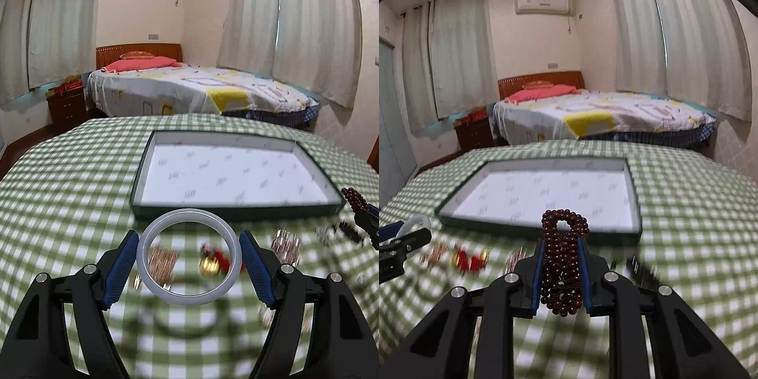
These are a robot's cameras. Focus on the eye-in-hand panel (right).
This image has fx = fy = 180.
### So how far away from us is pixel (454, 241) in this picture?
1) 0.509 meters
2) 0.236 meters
2

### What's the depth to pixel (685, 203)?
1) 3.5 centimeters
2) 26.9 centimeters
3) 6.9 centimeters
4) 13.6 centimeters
2

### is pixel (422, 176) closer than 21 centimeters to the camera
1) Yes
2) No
2

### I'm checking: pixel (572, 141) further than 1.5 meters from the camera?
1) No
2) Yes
1

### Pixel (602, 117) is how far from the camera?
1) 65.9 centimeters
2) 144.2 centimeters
1

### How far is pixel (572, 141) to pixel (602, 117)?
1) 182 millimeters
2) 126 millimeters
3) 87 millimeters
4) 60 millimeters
1

